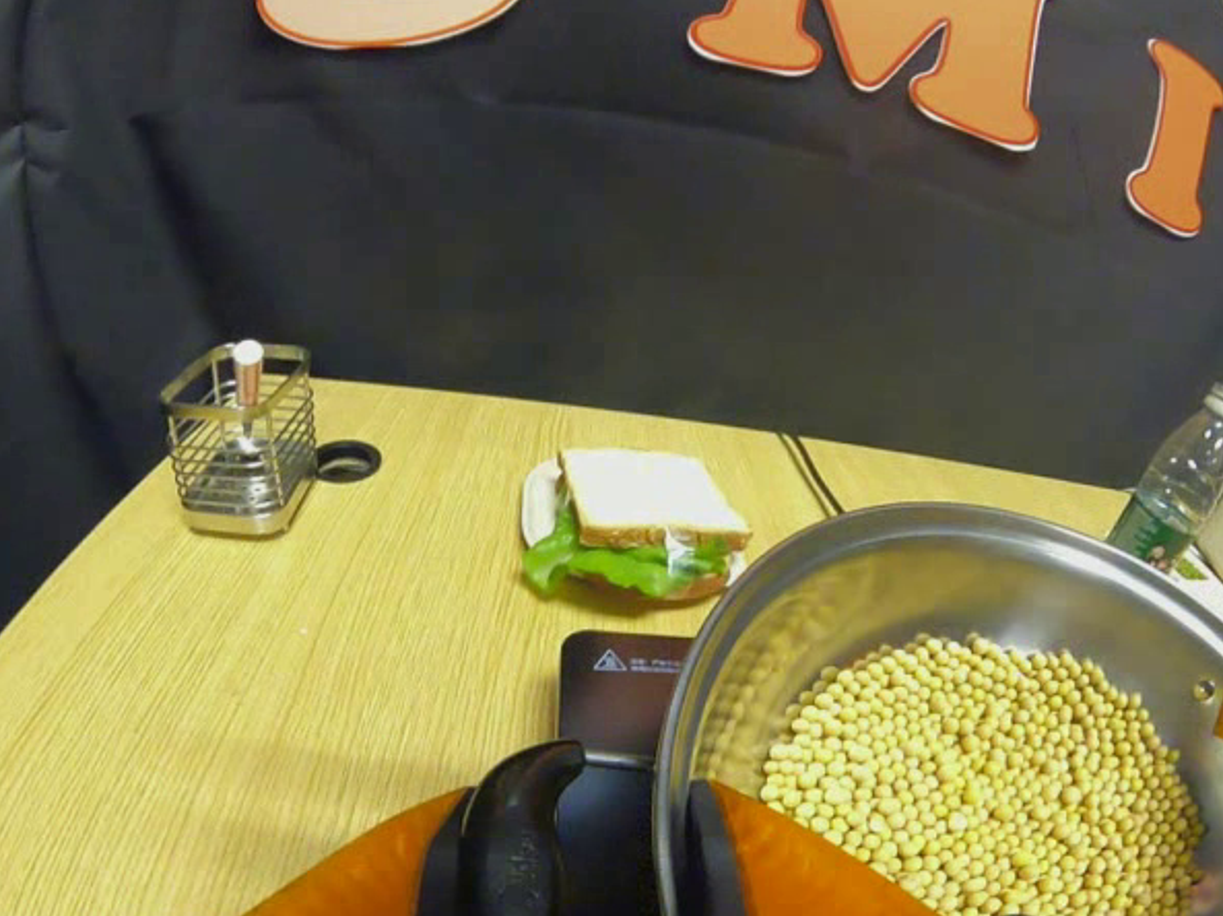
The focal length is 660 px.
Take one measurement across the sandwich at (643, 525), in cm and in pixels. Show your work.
True size ~ 14.0 cm
Endpoints: (524, 517), (746, 532)
Size in pixels = sqrt((746 - 524)**2 + (532 - 517)**2) = 223 px
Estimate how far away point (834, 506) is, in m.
0.454
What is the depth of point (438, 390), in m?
0.591
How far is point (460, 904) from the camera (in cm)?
8.5
